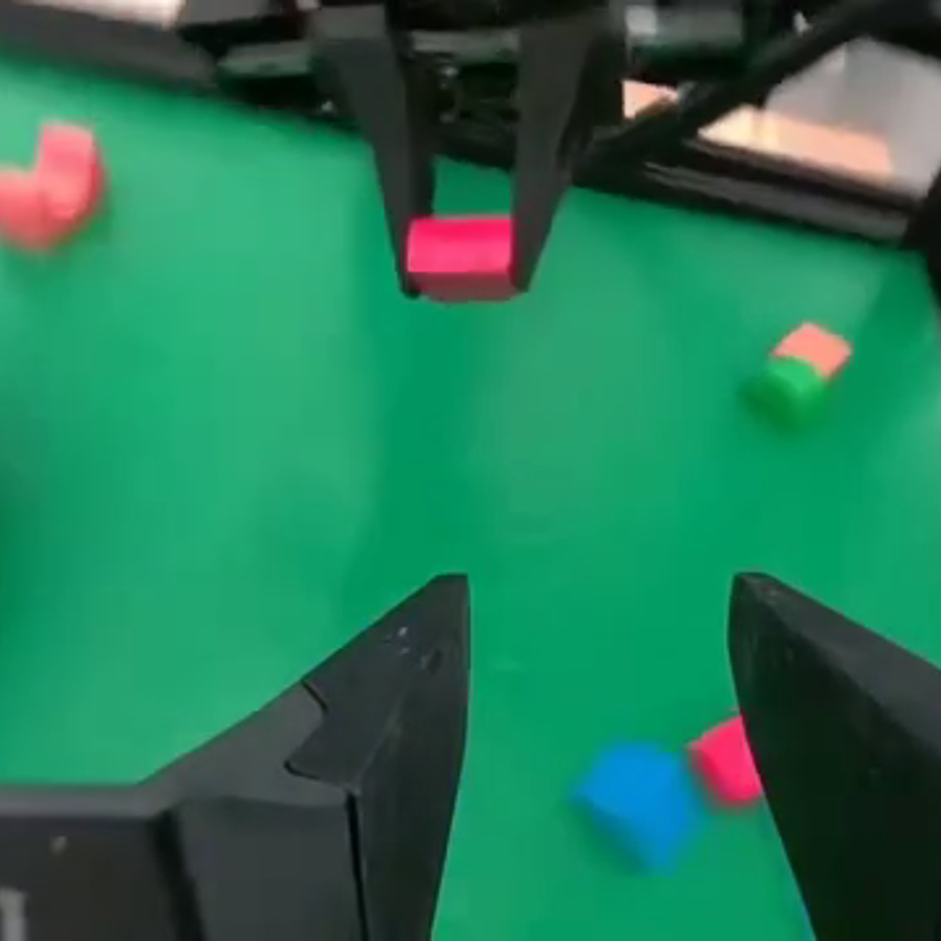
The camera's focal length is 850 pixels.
1. If you walked around to the far side and faced the camera, would the green block @ (785, 390) be on your right or left relative to the small blue cube @ (641, 801)?
left
2. To push the pink block @ (722, 756) away from the gripper, which side of it should your hand go on, left or right, as seen from the camera?
left
3. If the gripper slid straight sideways into the pink block @ (722, 756), which side of the pink block @ (722, 756), as the camera sees it, would take the hit, left or right?
left
4. To stretch a string straight from the camera to one object, which needs the shorter string, the small blue cube @ (641, 801) or the green block @ (785, 390)?
the small blue cube
5. Hit the green block @ (785, 390) from its right side, as seen in the image: would it move toward the picture's middle?
yes
6. If this photo were rotated 180 degrees, would the small blue cube @ (641, 801) end up right of centre?
no
